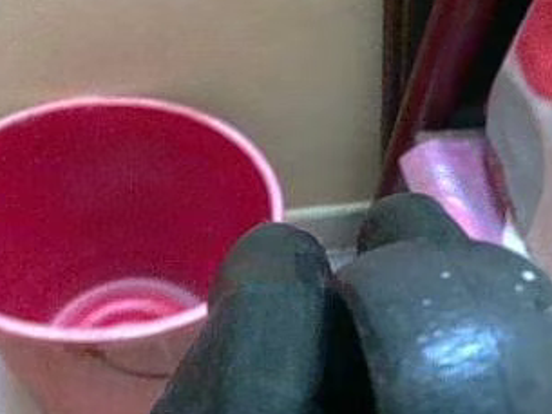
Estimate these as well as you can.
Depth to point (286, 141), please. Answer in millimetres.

747 millimetres.

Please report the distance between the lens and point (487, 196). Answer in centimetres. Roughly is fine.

56 centimetres.

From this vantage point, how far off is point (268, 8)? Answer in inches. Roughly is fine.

25 inches.

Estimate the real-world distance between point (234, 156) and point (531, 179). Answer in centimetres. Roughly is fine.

26 centimetres.

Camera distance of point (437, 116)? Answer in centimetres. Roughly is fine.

61 centimetres.

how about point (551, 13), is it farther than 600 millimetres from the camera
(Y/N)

N.

